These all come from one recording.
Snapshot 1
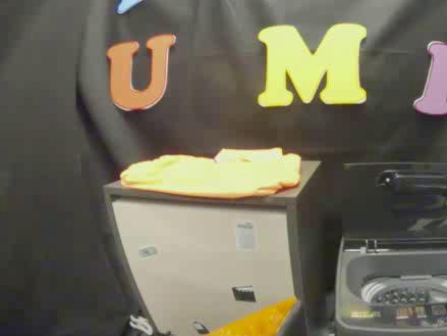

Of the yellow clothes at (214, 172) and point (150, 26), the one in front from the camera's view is the yellow clothes at (214, 172).
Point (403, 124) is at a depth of 0.964 metres.
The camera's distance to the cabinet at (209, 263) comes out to 0.575 metres.
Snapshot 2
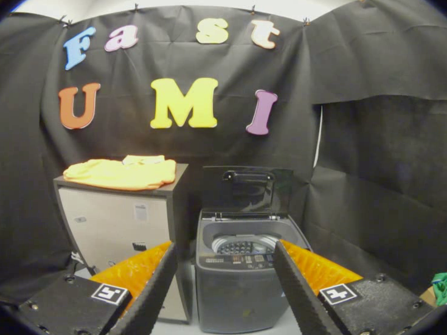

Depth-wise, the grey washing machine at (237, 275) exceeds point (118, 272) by 0.390 metres.
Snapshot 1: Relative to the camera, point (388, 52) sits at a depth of 0.907 metres.
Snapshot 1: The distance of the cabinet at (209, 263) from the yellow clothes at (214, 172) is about 0.188 metres.
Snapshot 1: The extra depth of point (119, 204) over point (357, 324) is 0.138 metres.
